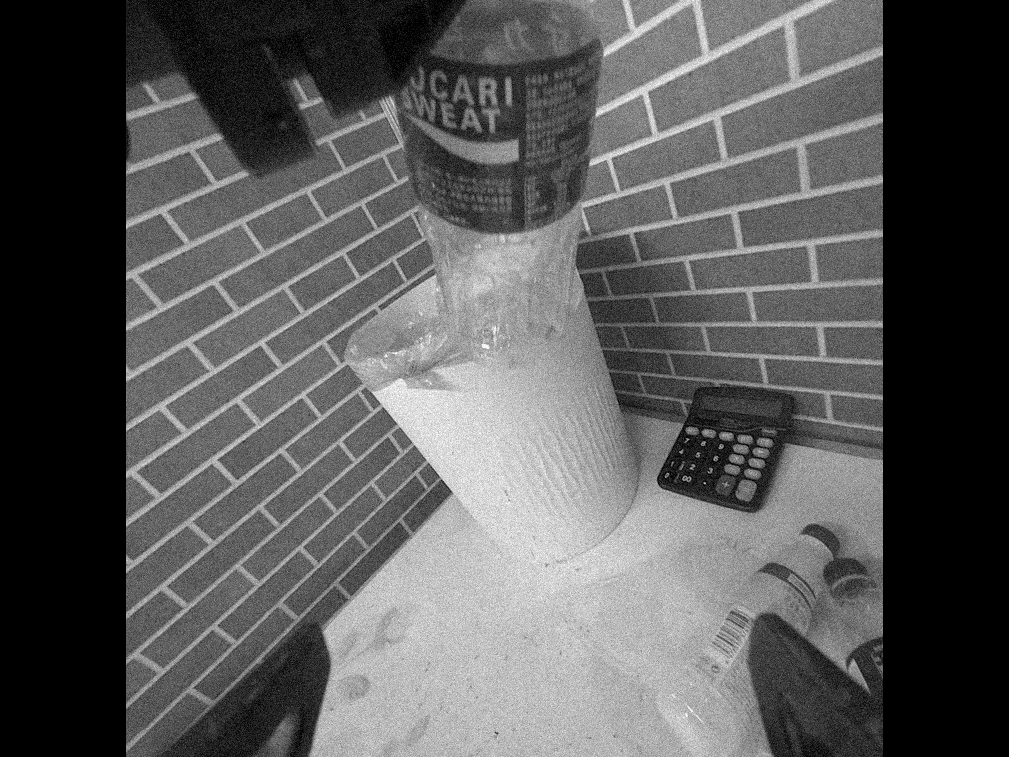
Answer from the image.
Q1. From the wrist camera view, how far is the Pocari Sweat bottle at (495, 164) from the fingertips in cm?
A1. 11.7 cm.

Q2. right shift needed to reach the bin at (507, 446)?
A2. Nope.

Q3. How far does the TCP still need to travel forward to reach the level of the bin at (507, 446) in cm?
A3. 28.8 cm.

